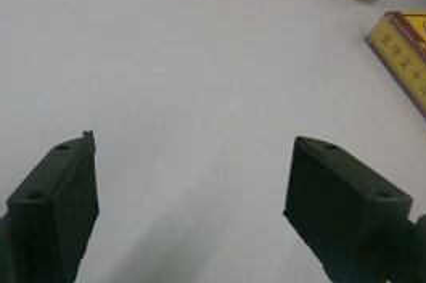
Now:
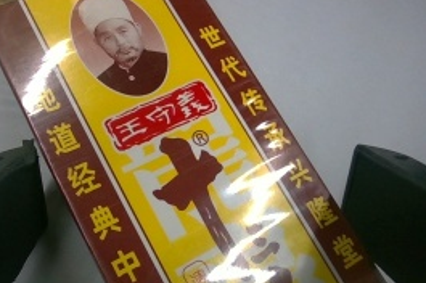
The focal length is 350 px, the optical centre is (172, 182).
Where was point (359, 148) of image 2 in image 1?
on the gripper
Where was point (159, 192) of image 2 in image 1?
out of view
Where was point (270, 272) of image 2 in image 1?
out of view
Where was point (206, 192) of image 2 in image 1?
out of view
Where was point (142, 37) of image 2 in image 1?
out of view
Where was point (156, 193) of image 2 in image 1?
out of view
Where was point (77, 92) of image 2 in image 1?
out of view
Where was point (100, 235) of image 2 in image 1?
out of view
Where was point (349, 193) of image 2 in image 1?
out of view
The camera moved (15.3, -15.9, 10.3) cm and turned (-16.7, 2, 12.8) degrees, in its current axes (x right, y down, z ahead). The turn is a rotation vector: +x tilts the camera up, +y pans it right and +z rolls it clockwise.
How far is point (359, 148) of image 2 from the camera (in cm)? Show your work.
Match in image 1: it moves with the camera, so can't triangulate
Depth ≈ 8.7 cm
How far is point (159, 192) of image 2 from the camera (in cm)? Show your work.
Match in image 1: out of view, so can't triangulate
Depth ≈ 8.1 cm
